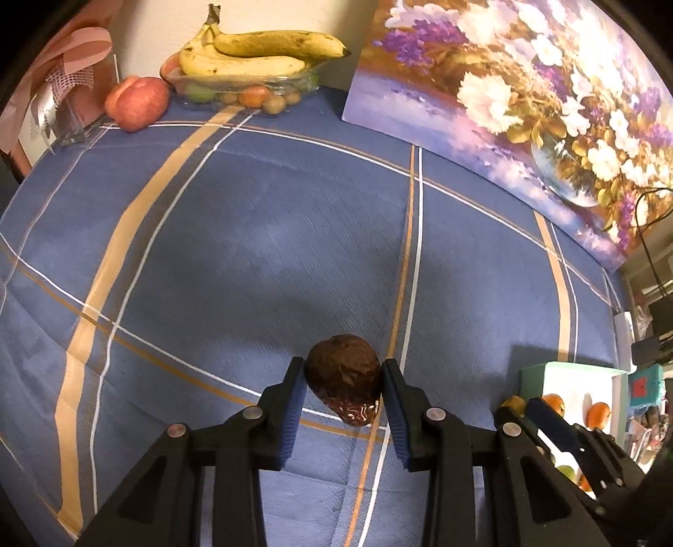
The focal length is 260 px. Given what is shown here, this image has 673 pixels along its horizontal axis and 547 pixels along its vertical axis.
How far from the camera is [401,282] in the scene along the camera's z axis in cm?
18.5

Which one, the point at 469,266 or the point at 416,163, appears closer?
the point at 469,266

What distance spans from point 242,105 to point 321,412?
327 millimetres

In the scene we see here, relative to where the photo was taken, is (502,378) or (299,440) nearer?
(299,440)

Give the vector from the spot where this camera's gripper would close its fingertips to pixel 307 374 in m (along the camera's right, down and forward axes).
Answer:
(-0.016, 0.003, -0.012)

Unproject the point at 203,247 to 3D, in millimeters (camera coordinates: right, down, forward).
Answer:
(-97, -34, 163)

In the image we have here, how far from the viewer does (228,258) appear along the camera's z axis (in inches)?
6.48

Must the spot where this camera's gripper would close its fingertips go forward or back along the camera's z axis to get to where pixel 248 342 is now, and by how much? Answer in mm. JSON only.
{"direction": "forward", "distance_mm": 19}

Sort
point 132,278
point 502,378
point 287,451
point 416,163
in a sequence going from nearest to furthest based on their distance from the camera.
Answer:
1. point 287,451
2. point 132,278
3. point 502,378
4. point 416,163

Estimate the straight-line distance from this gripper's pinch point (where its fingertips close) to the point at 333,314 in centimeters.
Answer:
4.4

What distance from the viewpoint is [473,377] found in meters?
0.171

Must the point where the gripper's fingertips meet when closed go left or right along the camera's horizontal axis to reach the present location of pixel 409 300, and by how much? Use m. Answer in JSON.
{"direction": "right", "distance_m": 0.050}

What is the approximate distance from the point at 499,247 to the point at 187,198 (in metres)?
0.292

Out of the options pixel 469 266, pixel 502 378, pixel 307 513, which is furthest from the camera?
pixel 469 266

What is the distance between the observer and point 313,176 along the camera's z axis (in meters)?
0.205

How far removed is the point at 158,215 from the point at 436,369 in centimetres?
24.3

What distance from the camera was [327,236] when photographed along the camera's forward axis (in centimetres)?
18.6

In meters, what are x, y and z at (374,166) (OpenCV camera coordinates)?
(0.033, -0.125, 0.225)

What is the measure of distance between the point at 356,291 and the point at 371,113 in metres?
0.214

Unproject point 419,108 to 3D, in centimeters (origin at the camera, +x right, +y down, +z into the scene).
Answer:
(8.8, -20.8, 22.2)

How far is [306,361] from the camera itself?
0.122 m

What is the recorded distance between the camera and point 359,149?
0.233 m

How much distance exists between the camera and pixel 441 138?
0.245 metres

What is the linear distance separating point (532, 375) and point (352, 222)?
0.199 meters

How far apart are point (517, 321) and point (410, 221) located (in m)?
0.135

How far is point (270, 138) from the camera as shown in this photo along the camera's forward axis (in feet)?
0.708
